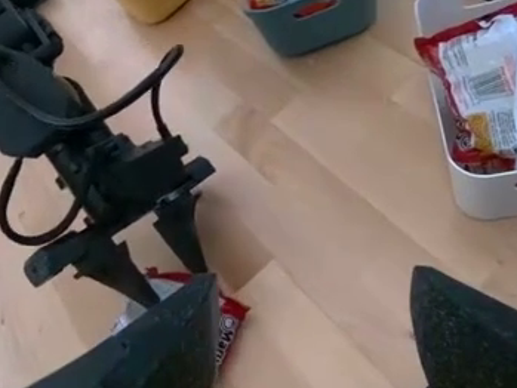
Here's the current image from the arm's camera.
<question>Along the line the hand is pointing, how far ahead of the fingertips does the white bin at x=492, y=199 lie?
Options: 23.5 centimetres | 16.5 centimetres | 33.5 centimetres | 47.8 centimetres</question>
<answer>23.5 centimetres</answer>
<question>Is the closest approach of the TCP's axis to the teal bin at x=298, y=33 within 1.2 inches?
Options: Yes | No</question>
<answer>No</answer>
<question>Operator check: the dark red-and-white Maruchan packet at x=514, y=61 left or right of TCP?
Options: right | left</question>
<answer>right</answer>
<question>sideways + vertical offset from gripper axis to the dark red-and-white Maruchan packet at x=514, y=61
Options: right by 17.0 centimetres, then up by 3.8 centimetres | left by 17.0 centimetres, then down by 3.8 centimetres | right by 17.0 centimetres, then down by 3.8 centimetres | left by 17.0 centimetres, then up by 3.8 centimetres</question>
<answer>right by 17.0 centimetres, then up by 3.8 centimetres</answer>
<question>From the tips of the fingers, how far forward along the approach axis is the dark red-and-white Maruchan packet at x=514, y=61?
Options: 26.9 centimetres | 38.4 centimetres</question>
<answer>26.9 centimetres</answer>
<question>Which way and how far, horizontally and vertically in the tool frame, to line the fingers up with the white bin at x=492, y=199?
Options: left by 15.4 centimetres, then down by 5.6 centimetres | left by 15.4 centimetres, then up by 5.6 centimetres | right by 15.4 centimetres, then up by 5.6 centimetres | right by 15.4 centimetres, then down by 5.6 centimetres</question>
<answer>right by 15.4 centimetres, then down by 5.6 centimetres</answer>
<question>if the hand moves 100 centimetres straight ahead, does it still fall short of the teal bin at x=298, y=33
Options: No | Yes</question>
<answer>No</answer>
